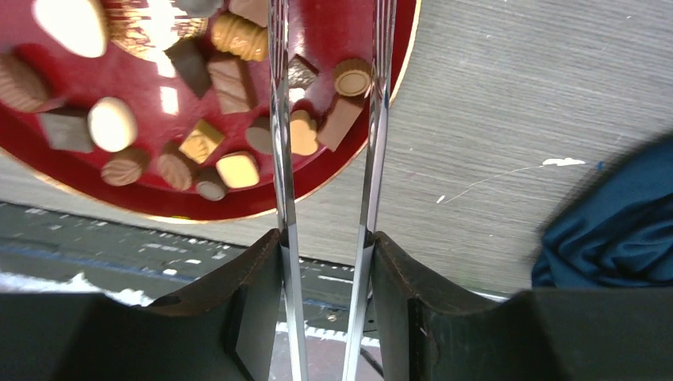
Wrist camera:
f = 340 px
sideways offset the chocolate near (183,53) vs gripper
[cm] Left by 8.0 centimeters.
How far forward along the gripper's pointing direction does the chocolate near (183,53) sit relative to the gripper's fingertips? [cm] 10.1 centimeters.
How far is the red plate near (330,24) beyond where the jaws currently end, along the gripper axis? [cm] 11.9 centimeters.
